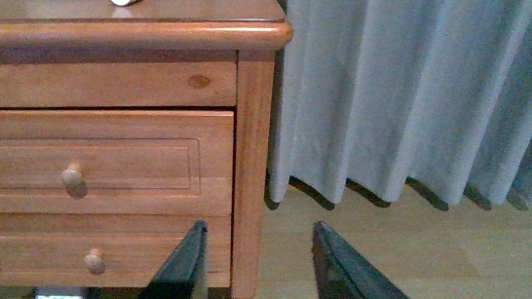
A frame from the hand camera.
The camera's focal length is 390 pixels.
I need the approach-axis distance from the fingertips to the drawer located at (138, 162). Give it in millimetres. 313 millimetres ahead.
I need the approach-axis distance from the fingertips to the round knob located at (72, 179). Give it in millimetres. 302 millimetres ahead.
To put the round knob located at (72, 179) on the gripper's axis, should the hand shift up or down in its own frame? It's down in the gripper's frame.
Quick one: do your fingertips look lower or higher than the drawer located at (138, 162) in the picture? In the picture, the fingertips appear lower than the drawer located at (138, 162).
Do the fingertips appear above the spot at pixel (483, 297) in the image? Yes.
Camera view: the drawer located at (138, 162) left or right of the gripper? From what I can see, left.
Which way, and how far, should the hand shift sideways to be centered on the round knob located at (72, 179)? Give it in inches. 7.5 inches left, roughly.
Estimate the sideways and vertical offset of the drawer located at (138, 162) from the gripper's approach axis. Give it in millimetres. Move 112 millimetres left and 174 millimetres down.
